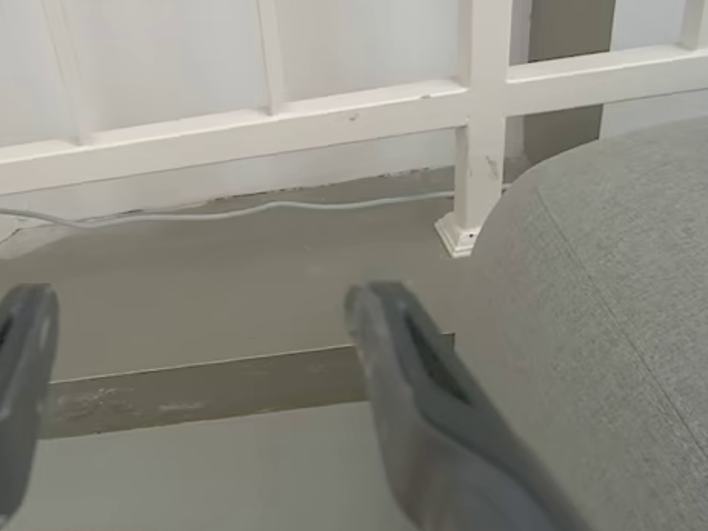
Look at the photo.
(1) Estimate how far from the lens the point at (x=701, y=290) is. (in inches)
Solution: 14.3 in
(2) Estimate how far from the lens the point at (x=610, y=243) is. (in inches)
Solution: 16.1 in
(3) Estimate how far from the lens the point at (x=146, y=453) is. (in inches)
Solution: 28.2 in
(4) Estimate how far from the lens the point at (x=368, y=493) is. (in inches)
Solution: 26.6 in
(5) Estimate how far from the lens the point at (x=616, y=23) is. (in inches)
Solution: 37.8 in
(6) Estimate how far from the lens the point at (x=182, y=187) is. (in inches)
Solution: 39.3 in
